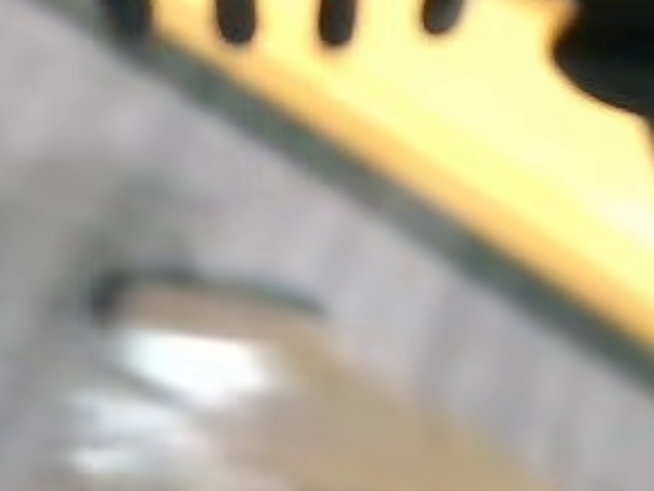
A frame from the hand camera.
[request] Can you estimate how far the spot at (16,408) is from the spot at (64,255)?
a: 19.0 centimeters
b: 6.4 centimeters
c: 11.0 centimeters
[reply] c
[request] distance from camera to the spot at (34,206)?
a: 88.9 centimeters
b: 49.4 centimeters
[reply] b
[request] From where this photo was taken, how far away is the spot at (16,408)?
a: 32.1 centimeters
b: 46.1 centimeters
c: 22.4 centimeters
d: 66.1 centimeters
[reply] b
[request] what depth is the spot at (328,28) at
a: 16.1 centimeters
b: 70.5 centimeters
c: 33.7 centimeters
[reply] a
